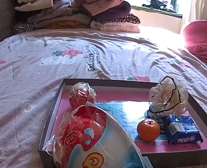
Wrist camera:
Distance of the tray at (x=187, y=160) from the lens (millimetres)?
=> 216 mm
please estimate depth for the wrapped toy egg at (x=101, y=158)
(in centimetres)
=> 7.9 cm
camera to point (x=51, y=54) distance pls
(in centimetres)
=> 61.1 cm
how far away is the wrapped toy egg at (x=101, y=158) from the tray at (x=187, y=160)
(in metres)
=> 0.202 m
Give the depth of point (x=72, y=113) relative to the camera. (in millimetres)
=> 102 mm
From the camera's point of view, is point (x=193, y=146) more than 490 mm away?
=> No
